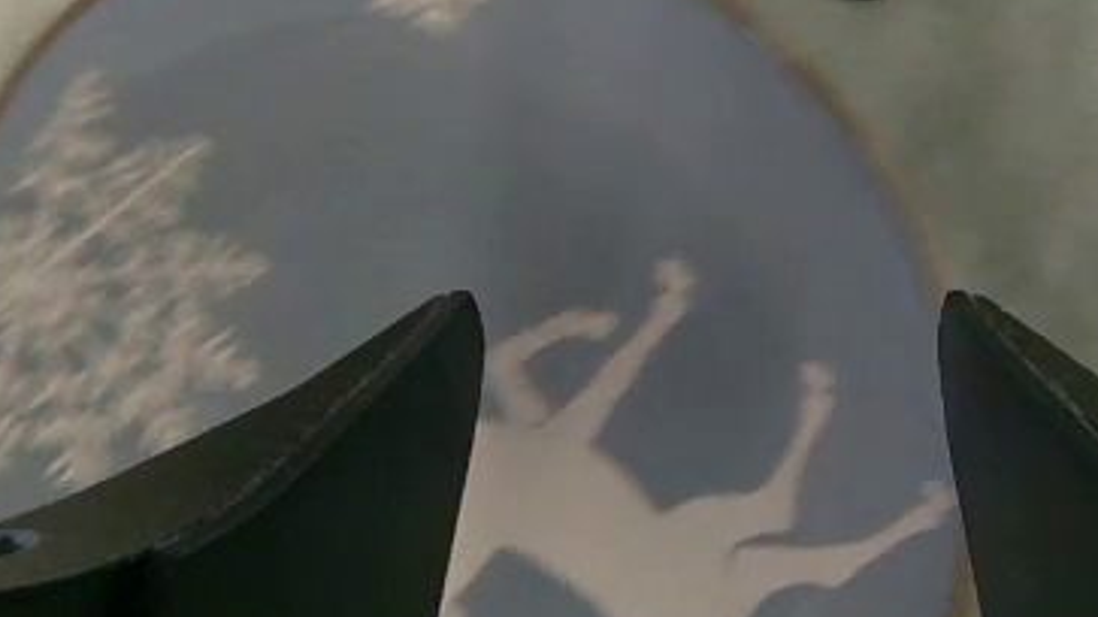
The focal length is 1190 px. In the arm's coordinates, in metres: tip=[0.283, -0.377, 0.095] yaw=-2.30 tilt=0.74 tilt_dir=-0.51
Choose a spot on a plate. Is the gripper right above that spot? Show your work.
Plate: at (343, 107)
Going straight down, the gripper lands at: (786, 221)
Error right in the picture ≈ -0.086 m
Error up in the picture ≈ 0.020 m
Picture right, in the arm's axes = (cos(yaw), sin(yaw)) = (cos(-2.30), sin(-2.30)) = (-0.666, -0.746)
Picture up, in the arm's axes = (-sin(yaw), cos(yaw)) = (0.746, -0.666)
Move = error right × picture right + error up × picture up = -0.086 × (-0.666, -0.746) + 0.020 × (0.746, -0.666) = (0.072, 0.051) m
New position = tip + move = (0.283, -0.377) + (0.072, 0.051) = (0.355, -0.326) m
Distance to move = √(0.072² + 0.051²) = 0.088 m
Lined up (within 0.02 m)? 0.088 ≥ 0.02, so no
